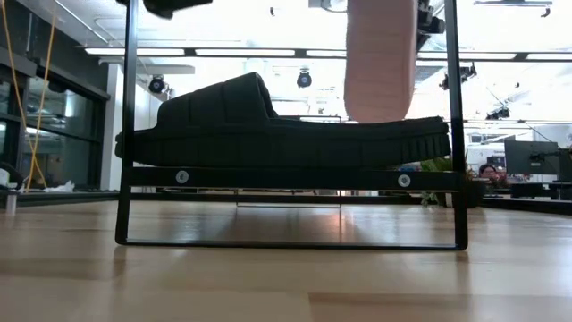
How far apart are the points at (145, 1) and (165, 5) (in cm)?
3.0
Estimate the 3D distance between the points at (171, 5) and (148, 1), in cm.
3.2
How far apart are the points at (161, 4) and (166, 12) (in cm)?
1.5
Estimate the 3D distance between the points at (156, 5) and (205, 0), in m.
0.064
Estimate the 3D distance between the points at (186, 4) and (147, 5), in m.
0.070
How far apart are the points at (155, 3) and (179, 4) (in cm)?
3.3
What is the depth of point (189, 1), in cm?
35.0
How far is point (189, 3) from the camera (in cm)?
35.1
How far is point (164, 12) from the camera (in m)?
0.368
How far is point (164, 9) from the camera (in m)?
0.358
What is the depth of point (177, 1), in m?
0.353
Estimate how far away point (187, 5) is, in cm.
35.2
